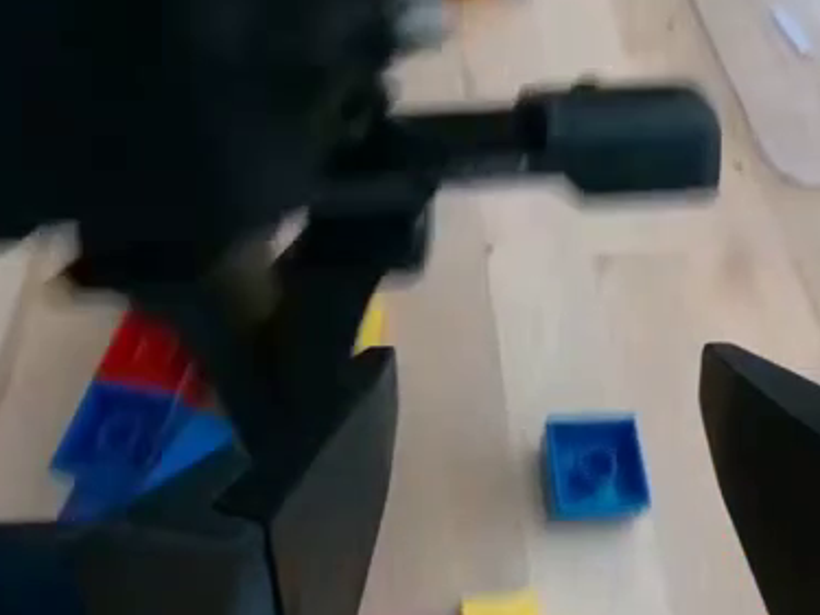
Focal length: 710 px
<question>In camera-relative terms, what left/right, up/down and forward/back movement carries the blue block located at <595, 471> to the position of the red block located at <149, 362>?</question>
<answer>15.5 cm to the left, 3.7 cm up and 0.2 cm forward</answer>
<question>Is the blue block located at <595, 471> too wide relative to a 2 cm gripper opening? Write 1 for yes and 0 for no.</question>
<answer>1</answer>
